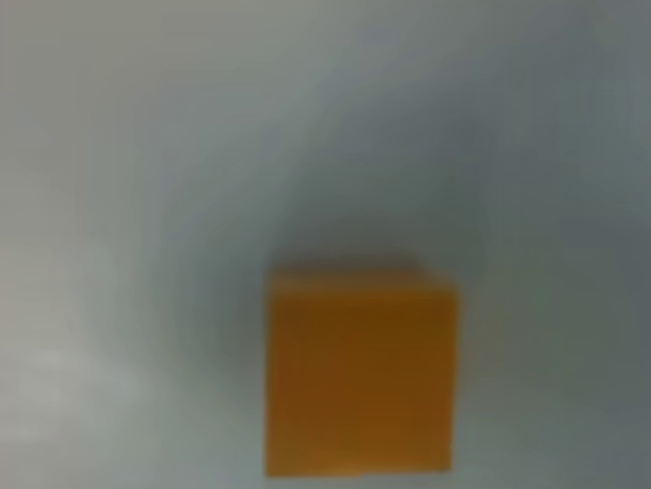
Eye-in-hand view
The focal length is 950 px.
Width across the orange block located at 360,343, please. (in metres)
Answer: ~0.04 metres.
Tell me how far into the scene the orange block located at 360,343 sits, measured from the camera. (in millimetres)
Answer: ~194 millimetres.
